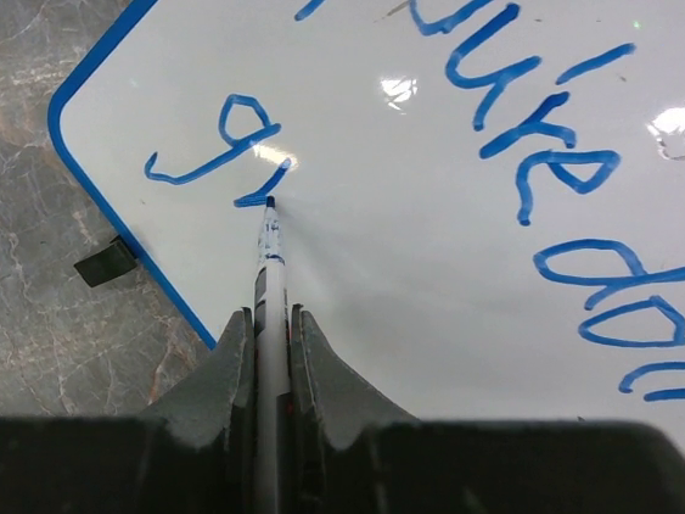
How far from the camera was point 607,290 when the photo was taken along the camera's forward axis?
0.168 metres

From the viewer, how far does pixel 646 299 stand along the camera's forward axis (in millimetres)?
166

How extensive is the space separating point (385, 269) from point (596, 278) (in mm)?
64

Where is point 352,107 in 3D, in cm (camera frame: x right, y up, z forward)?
(0.3, 4.5, 16.2)

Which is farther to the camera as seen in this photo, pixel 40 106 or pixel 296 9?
pixel 40 106

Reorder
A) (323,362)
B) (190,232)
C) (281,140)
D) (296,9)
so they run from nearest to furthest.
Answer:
(323,362) → (296,9) → (281,140) → (190,232)

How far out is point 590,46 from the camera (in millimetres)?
139

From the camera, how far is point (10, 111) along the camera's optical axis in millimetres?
216

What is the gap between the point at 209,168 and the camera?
185 millimetres

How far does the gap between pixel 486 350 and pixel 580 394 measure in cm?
3.4

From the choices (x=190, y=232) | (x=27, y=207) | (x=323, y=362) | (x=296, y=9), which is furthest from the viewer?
(x=27, y=207)

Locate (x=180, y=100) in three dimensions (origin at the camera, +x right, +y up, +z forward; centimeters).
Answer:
(-5.6, 5.4, 17.6)

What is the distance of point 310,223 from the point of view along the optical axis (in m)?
0.185

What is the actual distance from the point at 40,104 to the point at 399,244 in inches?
6.70

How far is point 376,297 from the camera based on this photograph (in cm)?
19.2

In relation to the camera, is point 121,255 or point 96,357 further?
point 96,357

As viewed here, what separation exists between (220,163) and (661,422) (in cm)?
17.2

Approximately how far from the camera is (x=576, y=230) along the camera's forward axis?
16.2cm

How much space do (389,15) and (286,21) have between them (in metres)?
0.031

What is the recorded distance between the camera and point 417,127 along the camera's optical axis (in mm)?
159

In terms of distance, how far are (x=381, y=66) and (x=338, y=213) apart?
5.0cm

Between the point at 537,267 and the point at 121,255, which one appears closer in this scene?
the point at 537,267

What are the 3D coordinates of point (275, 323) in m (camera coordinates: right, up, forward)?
(-0.017, -0.017, 0.130)
